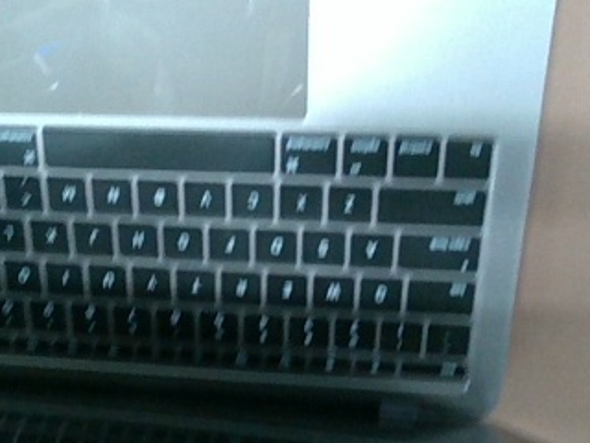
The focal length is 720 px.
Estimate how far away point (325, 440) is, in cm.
29.5
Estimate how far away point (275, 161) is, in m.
0.275
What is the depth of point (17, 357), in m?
0.321
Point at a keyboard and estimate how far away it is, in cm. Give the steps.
Pixel: (314, 255)
Opposite edges: (148, 361), (155, 129)
Apparent size = sqrt((155 - 148)^2 + (361 - 129)^2) = 232 px
True size: about 10.1 cm
Depth = focal length * true size / apparent size = 720 * 10.1 / 232 = 31.3 cm
